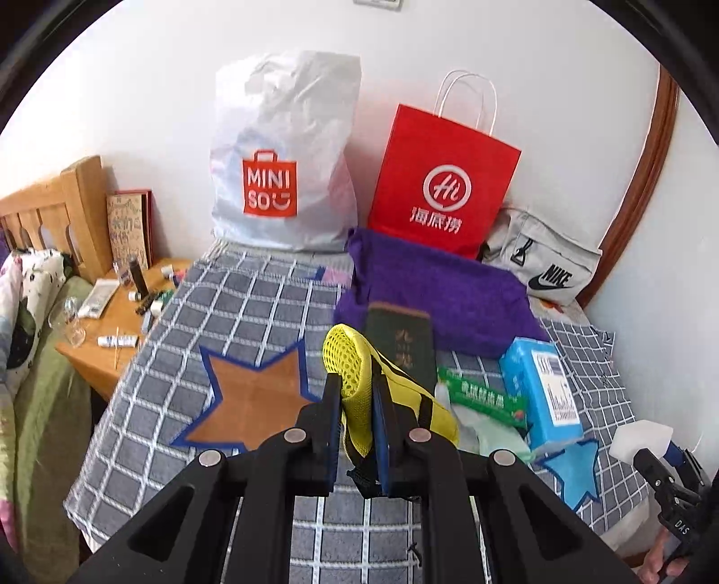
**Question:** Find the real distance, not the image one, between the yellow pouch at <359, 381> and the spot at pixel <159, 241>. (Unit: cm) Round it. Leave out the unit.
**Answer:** 78

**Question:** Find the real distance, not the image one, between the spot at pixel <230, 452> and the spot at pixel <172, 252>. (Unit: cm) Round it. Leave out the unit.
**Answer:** 66

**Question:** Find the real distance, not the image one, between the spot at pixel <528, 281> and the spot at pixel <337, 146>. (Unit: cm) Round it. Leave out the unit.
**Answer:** 47

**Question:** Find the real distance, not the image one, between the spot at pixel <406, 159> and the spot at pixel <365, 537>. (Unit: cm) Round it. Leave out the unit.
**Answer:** 50

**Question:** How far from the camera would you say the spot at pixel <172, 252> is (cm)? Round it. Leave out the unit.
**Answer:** 65

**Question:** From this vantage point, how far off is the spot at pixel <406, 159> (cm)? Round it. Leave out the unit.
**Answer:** 39

